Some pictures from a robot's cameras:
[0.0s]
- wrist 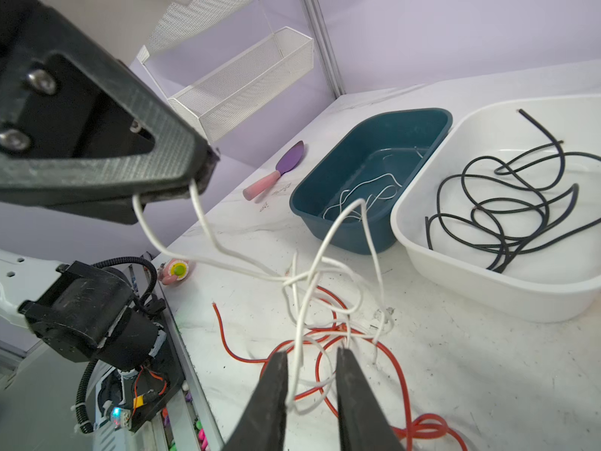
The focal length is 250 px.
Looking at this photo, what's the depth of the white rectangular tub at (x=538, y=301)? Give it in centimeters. Roughly 17.2 centimetres.
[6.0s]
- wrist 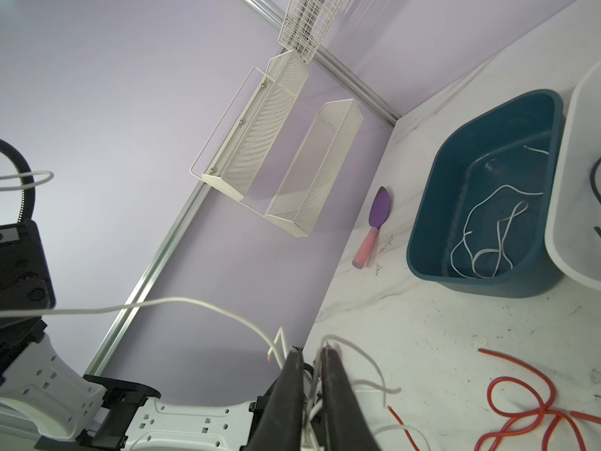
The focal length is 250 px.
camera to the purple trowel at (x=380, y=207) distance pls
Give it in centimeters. Roughly 60.8 centimetres.
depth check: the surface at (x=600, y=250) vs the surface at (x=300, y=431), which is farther The surface at (x=600, y=250).
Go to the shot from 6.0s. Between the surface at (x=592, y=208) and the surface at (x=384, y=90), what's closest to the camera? The surface at (x=592, y=208).
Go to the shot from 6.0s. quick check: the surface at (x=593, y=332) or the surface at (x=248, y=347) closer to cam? The surface at (x=593, y=332).
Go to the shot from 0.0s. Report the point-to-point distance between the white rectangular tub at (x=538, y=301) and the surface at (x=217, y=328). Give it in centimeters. Roughly 34.3 centimetres.
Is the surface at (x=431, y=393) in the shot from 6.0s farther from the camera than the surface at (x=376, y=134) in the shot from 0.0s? No.
